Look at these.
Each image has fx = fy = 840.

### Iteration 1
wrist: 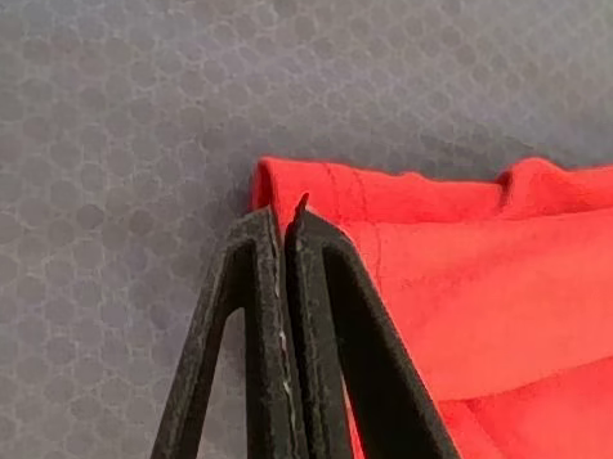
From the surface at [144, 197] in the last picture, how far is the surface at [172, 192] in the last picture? Somewhere around 0.007 m.
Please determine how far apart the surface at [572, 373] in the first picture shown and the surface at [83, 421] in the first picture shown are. Straight line: 0.149 m.

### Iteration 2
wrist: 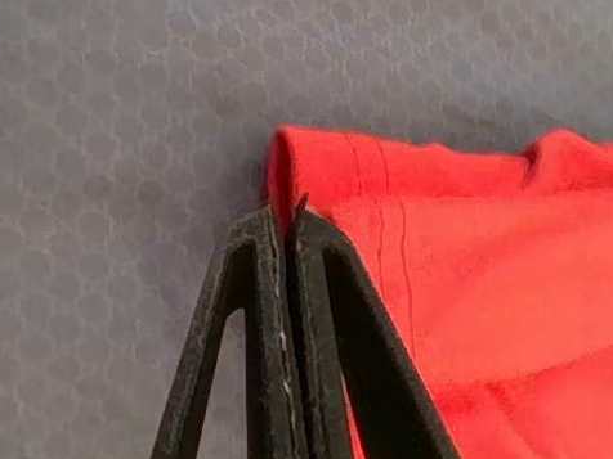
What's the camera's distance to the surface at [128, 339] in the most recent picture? Its depth is about 0.189 m.
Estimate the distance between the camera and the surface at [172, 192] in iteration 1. The surface at [172, 192] in iteration 1 sits about 0.207 m away.
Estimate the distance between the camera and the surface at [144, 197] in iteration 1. About 0.203 m from the camera.
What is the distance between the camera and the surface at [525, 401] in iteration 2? About 0.228 m from the camera.
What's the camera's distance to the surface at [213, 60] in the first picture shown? Roughly 0.217 m.
